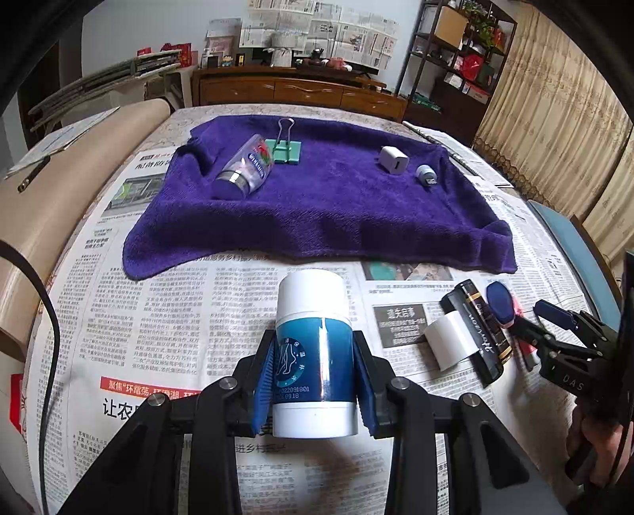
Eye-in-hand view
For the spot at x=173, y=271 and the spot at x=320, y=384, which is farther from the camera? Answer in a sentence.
The spot at x=173, y=271 is further.
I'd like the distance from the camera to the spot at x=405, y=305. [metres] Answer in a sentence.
I'd estimate 0.164 m.
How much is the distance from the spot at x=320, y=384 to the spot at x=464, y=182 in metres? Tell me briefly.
Somewhere around 0.305 m.
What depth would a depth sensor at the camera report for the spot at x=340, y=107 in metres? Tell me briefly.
Roughly 1.670 m from the viewpoint.
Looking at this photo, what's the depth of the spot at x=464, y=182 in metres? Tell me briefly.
0.255 m.
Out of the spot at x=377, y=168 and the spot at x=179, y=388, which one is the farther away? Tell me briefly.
the spot at x=377, y=168
